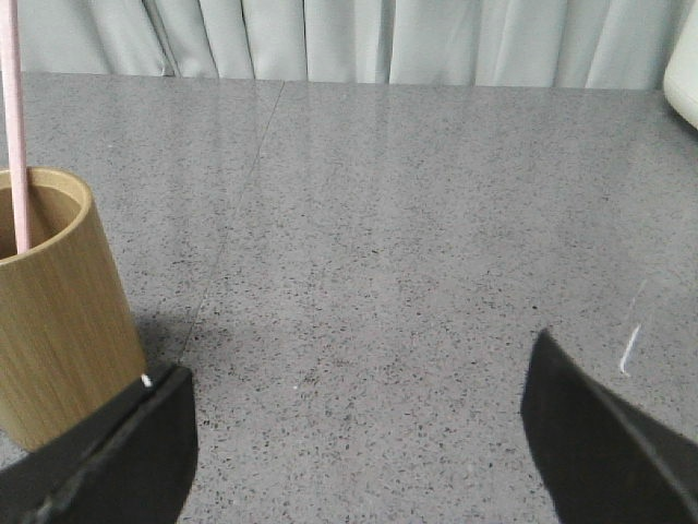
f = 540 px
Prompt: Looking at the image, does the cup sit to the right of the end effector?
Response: no

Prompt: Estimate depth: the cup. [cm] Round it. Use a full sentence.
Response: The camera is separated from the cup by 26 centimetres.

